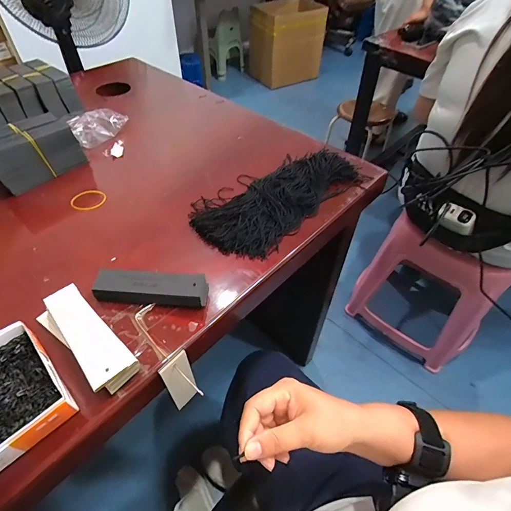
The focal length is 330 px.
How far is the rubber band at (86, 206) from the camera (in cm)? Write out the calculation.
Edges: (69, 203), (106, 197)
True span ≈ 5.8 cm
Apparent span = sqrt((106 - 69)^2 + (203 - 197)^2) = 37 px
Distance = focal length * true span / apparent span = 330 * 5.8 / 37 = 51.7 cm
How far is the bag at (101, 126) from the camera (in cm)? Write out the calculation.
Edges: (77, 141), (127, 115)
True span ≈ 10.7 cm
Apparent span = sqrt((127 - 77)^2 + (141 - 115)^2) = 56 px
Distance = focal length * true span / apparent span = 330 * 10.7 / 56 = 63.1 cm
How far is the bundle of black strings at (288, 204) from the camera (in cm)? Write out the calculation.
Edges: (204, 242), (356, 167)
True span ≈ 25.8 cm
Apparent span = sqrt((356 - 204)^2 + (242 - 167)^2) = 169 px
Distance = focal length * true span / apparent span = 330 * 25.8 / 169 = 50.4 cm
